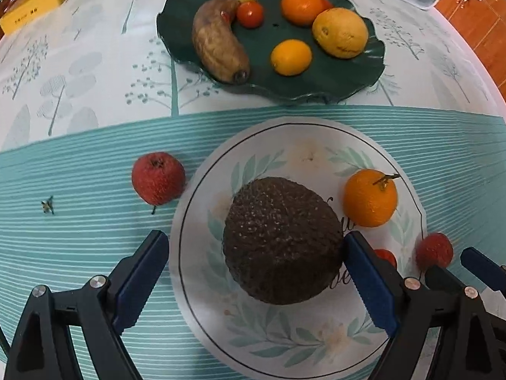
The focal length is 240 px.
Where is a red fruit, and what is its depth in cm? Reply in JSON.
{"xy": [157, 175], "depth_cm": 12.8}
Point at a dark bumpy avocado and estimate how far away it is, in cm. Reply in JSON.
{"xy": [282, 243], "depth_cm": 9.5}
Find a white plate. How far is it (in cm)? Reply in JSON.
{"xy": [325, 338], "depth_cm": 12.5}
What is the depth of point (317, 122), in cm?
18.5
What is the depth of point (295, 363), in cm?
11.6
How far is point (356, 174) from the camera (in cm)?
14.8
